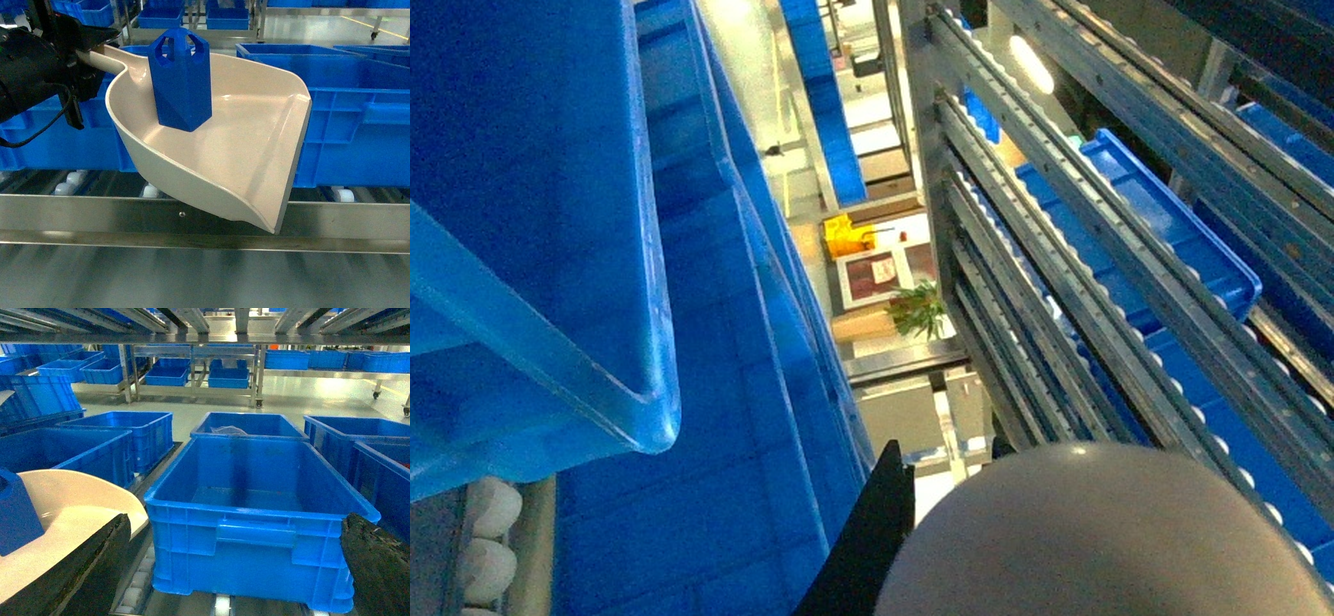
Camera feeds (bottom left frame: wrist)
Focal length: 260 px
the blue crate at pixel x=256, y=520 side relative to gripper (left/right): right
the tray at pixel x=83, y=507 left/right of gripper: left
